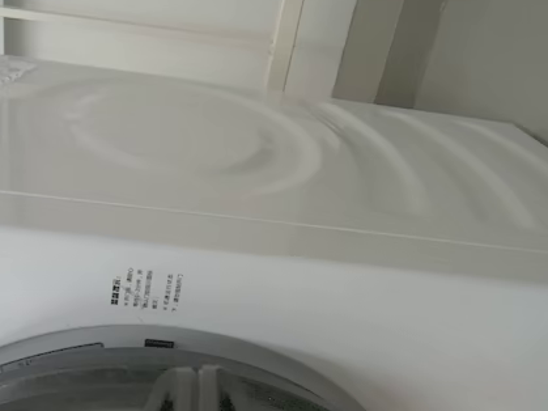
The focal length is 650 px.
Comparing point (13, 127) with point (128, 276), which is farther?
point (13, 127)

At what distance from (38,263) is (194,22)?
1.014 meters

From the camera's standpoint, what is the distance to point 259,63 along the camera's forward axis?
1.387m

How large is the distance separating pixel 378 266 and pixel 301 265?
0.175 feet

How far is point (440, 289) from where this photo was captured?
0.463 m

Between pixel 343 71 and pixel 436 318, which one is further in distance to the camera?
pixel 343 71

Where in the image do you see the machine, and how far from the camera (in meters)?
[178,207], 0.470 meters

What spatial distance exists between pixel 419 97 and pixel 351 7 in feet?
0.858

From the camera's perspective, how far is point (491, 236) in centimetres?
53.7

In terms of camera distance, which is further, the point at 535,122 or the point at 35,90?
the point at 535,122

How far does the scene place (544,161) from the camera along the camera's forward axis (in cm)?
79.7

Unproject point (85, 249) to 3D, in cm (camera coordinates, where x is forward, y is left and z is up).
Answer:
(40.9, 12.3, -2.7)

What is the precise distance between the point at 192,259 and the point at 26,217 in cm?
11.3

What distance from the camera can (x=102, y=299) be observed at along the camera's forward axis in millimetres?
423

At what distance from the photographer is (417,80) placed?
4.165 feet

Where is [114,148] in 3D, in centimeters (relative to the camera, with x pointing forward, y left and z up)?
(55.9, 13.8, 4.9)

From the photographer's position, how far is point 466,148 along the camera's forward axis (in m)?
0.806

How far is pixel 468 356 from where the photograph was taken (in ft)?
1.601
